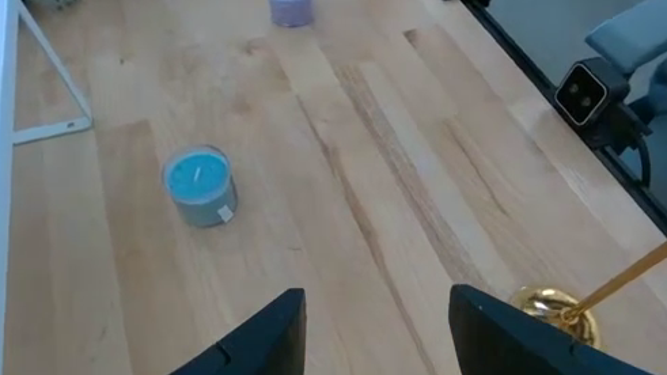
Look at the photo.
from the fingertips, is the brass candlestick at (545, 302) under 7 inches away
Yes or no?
No

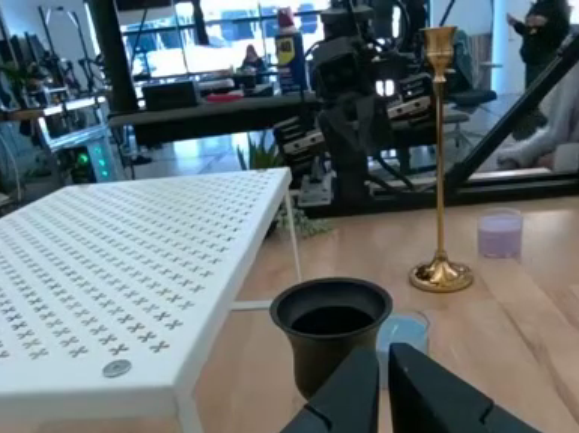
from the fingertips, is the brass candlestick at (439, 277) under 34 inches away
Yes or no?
Yes

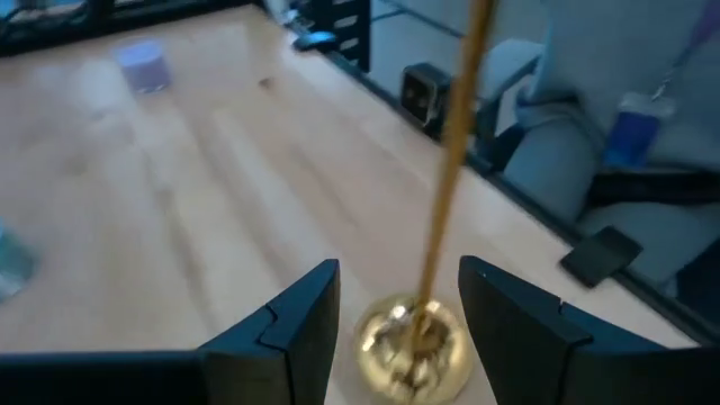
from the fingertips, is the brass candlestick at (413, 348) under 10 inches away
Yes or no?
Yes

